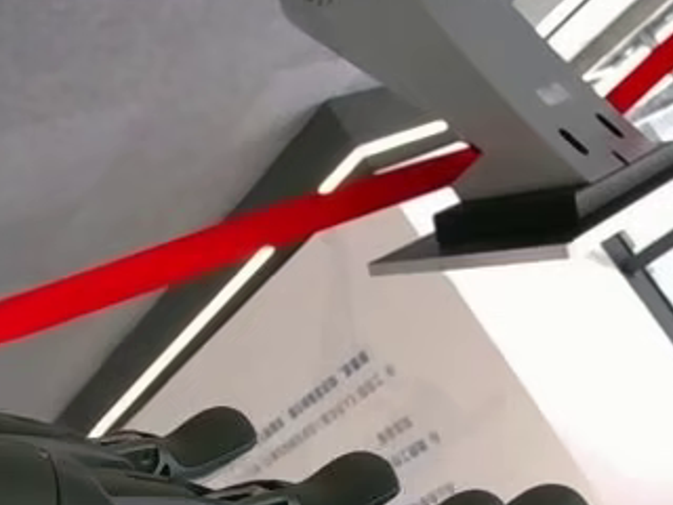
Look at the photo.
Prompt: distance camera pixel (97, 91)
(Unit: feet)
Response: about 8.0 feet

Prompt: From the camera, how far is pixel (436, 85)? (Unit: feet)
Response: about 4.2 feet

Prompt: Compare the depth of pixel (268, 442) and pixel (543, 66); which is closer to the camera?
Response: pixel (543, 66)

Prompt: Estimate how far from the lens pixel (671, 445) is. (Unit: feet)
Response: about 12.2 feet

